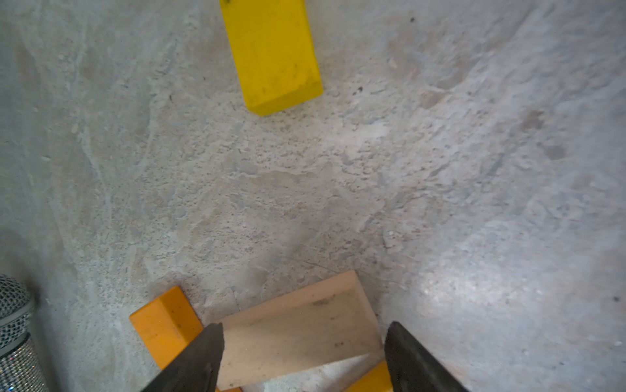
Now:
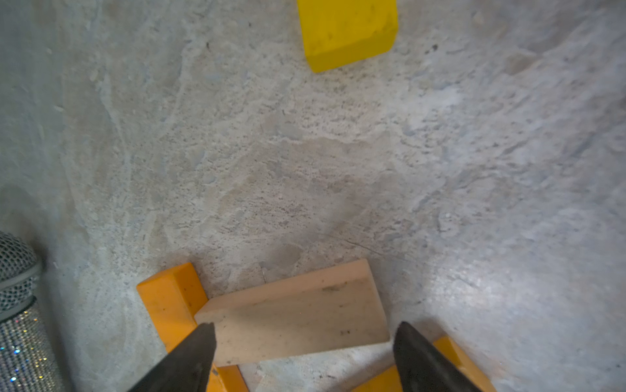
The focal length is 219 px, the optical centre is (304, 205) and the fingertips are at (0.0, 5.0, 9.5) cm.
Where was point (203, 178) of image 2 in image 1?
[175, 213]
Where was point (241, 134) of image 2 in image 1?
[205, 172]
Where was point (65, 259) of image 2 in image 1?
[56, 295]
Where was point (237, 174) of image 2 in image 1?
[204, 208]
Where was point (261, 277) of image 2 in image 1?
[234, 300]
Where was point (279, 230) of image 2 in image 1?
[246, 256]
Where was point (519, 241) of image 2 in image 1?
[456, 252]
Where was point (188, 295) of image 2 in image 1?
[176, 316]
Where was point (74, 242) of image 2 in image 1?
[64, 279]
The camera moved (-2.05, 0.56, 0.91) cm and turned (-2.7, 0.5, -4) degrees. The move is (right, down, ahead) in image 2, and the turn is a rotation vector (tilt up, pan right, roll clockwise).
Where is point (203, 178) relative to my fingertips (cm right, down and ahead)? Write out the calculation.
In image 1: (175, 213)
Lens distortion: small
With the camera's turn undone = (175, 213) rotated by (2.7, -0.5, 4) degrees = (172, 194)
Disparity in x = 172 - 203 = -31 px
Pixels from centre = 172 - 304 = -132 px
Depth = (focal length * move right - pixels from centre * move ahead) / disparity = (219 * (-2.05) - (-132) * 0.91) / (-31) = (-448.95 - (-120.12)) / (-31) = -328.83 / (-31) = 10.6 cm
Right of the camera = (x - centre x) * depth / focal length = (203 - 304) * 10.6 / 219 = -4.9 cm
Down from the camera = (y - centre y) * depth / focal length = (178 - 205) * 10.6 / 219 = -1.3 cm
Offset = (right, down, depth) - fingertips = (-4.9, -1.3, 10.6) - (0.0, 5.0, 9.5) = (-4.9, -6.3, 1.1) cm
If I closed now, would that point be between the fingertips? no
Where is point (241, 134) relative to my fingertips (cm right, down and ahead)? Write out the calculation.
In image 1: (205, 172)
Lens distortion: small
With the camera's turn undone = (205, 172) rotated by (2.7, -0.5, 4) degrees = (205, 154)
Disparity in x = 205 - 241 = -36 px
Pixels from centre = 205 - 304 = -99 px
Depth = (focal length * move right - pixels from centre * move ahead) / disparity = (219 * (-2.05) - (-99) * 0.91) / (-36) = (-448.95 - (-90.09)) / (-36) = -358.86 / (-36) = 10.0 cm
Right of the camera ~ -2.9 cm
Down from the camera ~ -3.0 cm
Offset = (right, down, depth) - fingertips = (-2.9, -3.0, 10.0) - (0.0, 5.0, 9.5) = (-2.9, -8.0, 0.5) cm
If I closed now, would that point be between the fingertips? no
